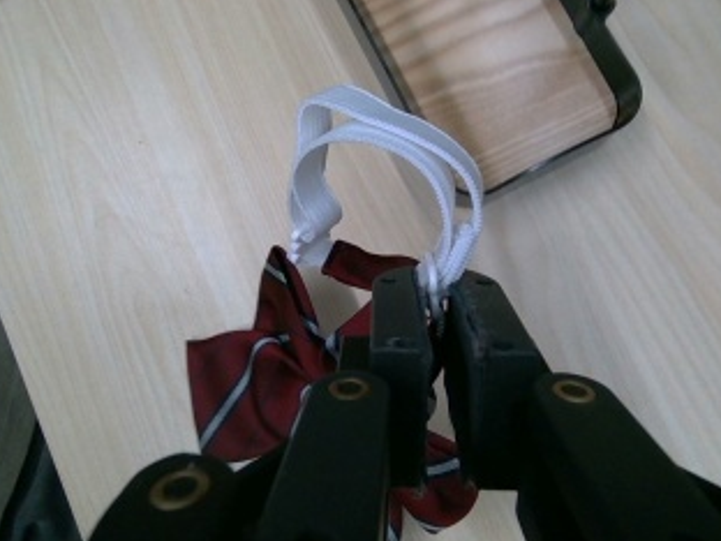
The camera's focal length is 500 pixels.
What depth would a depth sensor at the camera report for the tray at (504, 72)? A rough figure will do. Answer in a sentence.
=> The camera is 24 centimeters from the tray at (504, 72).
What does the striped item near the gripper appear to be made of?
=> Woven fabric
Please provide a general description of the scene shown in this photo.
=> A dark robotic gripper is closed around a white strap attached to a piece of dark red fabric with pale diagonal stripes. The items are above a light wood-grain surface. A dark-rimmed object with a wooden-looking interior is partly visible at the top.
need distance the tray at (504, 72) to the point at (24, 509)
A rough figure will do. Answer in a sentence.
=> The distance is about 42 centimeters.
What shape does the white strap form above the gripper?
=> The white strap forms a curved loop.
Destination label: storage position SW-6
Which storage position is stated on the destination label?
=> The stated storage position is SW-6.
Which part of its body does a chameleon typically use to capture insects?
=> Its long, sticky tongue
